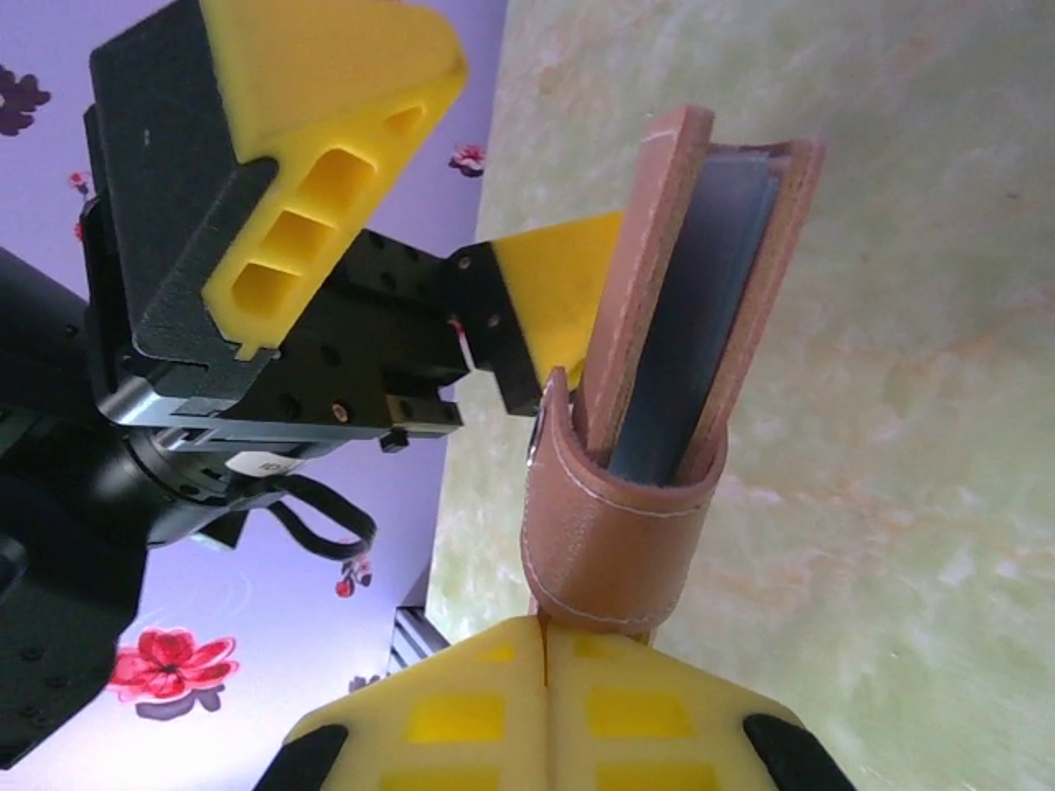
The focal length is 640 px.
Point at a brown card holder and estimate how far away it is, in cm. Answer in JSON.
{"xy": [610, 542], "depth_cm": 7.7}
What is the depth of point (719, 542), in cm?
30.5
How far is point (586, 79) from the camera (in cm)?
47.7
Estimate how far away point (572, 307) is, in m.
0.20
